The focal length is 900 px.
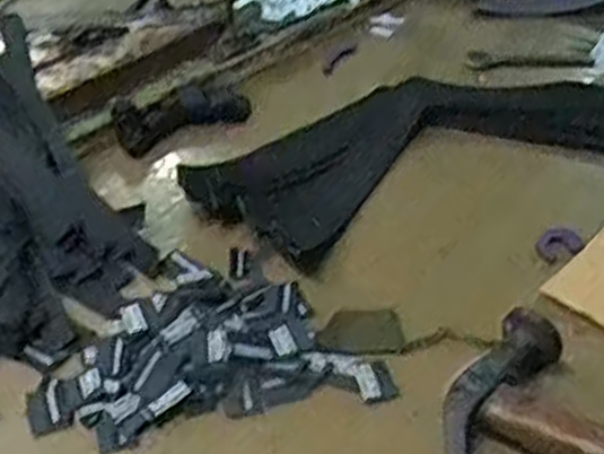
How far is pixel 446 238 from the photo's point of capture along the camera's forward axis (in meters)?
0.551

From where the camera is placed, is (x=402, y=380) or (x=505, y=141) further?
(x=505, y=141)

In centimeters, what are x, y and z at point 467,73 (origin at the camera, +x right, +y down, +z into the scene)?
(13.5, -12.4, 72.2)

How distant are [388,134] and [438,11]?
224 millimetres

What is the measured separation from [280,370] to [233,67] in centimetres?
31.2

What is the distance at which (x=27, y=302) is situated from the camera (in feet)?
1.626

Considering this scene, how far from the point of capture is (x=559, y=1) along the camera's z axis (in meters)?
0.868

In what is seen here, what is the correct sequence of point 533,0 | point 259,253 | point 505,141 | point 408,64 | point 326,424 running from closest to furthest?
point 326,424 → point 259,253 → point 505,141 → point 408,64 → point 533,0

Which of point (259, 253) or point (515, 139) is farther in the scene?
point (515, 139)

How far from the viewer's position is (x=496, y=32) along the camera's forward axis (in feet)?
2.575

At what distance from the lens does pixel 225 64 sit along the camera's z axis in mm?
699

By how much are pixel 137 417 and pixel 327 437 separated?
0.304 feet

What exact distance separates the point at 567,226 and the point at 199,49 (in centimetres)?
31.3

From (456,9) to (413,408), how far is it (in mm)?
470

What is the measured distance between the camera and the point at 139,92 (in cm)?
66.2

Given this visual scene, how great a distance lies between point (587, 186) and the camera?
0.599 m

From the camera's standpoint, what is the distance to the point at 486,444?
0.428 m

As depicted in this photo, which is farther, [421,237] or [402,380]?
[421,237]

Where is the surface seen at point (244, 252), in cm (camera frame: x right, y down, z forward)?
(-3.4, 1.5, 54.5)

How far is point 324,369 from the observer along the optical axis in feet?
1.529

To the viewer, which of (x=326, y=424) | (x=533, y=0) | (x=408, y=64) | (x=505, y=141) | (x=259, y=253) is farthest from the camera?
(x=533, y=0)

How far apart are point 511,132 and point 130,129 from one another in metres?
0.273

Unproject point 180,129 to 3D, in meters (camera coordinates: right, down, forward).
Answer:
(-0.088, -0.070, 0.651)
